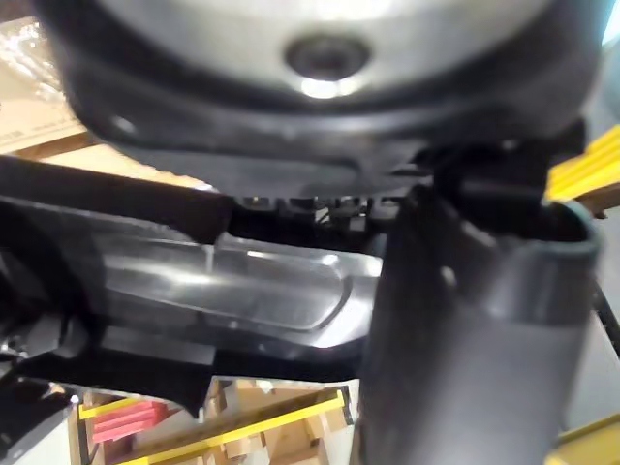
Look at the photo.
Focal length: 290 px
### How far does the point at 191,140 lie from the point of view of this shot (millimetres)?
51 millimetres.

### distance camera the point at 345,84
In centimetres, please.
4.5 centimetres.

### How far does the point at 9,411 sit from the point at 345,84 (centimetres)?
23.3 centimetres.

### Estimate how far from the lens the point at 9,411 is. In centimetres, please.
15.0 centimetres.

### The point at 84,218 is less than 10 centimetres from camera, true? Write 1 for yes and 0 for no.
0

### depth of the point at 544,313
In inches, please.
1.5 inches.

